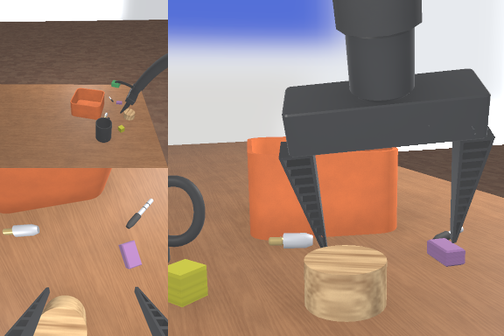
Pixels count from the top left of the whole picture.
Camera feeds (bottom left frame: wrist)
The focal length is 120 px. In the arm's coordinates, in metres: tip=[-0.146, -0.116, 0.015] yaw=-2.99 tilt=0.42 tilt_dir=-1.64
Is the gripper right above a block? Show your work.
Block: pixel (130, 254)
Spot straight below the gripper: (90, 283)
Offset right in the picture ≈ 0.053 m
Offset up in the picture ≈ 0.040 m
Picture right, in the arm's axes = (cos(yaw), sin(yaw)) = (cos(-2.99), sin(-2.99)) = (-0.989, -0.151)
Picture up, in the arm's axes = (-sin(yaw), cos(yaw)) = (0.151, -0.989)
Move = offset right · picture right + offset up · picture up = 0.053 · (-0.989, -0.151) + 0.040 · (0.151, -0.989) = (-0.046, -0.048) m
Goal = tip + move = (-0.146, -0.116) + (-0.046, -0.048) = (-0.192, -0.164) m
Length of the move = √((-0.046)² + (-0.048)²) = 0.066 m
Lined up (within 0.02 m)? 0.066 ≥ 0.02, so no
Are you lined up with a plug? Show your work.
Plug: pixel (22, 230)
Spot straight below the gripper: (90, 283)
Offset right in the picture ≈ -0.083 m
Offset up in the picture ≈ 0.071 m
Picture right, in the arm's axes = (cos(yaw), sin(yaw)) = (cos(-2.99), sin(-2.99)) = (-0.989, -0.151)
Picture up, in the arm's axes = (-sin(yaw), cos(yaw)) = (0.151, -0.989)
Move = offset right · picture right + offset up · picture up = -0.083 · (-0.989, -0.151) + 0.071 · (0.151, -0.989) = (0.093, -0.058) m
Goal = tip + move = (-0.146, -0.116) + (0.093, -0.058) = (-0.053, -0.174) m
Length of the move = √(0.093² + (-0.058)²) = 0.110 m
Lined up (within 0.02 m)? 0.110 ≥ 0.02, so no
